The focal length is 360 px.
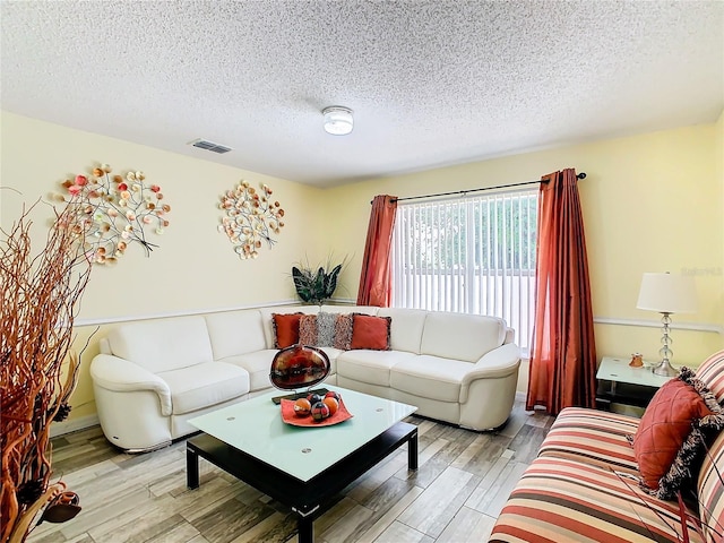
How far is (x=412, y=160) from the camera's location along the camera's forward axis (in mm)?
3795

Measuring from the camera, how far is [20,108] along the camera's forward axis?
8.30 ft

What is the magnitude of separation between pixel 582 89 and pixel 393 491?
272 cm

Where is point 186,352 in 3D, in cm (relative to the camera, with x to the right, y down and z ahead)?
(-159, 73, 324)

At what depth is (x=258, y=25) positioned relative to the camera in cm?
169

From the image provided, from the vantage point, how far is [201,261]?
3.76 meters

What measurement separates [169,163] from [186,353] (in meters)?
1.83

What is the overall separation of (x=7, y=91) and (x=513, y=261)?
413 centimetres

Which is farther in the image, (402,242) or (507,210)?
(402,242)

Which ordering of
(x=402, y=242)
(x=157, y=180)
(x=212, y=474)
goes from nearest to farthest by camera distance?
(x=212, y=474) < (x=157, y=180) < (x=402, y=242)

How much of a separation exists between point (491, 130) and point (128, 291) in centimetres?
344

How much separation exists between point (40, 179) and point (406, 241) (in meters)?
3.44

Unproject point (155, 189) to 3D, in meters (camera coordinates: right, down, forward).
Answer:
(-1.94, -0.77, 3.37)

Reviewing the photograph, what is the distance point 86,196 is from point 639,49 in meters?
3.87

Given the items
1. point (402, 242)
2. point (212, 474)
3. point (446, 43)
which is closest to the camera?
point (446, 43)

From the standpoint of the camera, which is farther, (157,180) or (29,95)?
(157,180)

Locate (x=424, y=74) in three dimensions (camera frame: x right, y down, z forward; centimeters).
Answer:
(37, -115, 210)

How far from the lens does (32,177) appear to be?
2.71 m

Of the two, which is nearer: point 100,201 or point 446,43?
point 446,43

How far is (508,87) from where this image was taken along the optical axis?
2.25m

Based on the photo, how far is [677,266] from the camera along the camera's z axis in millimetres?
2873

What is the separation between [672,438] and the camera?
1.37 meters

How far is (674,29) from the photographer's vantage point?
5.53ft
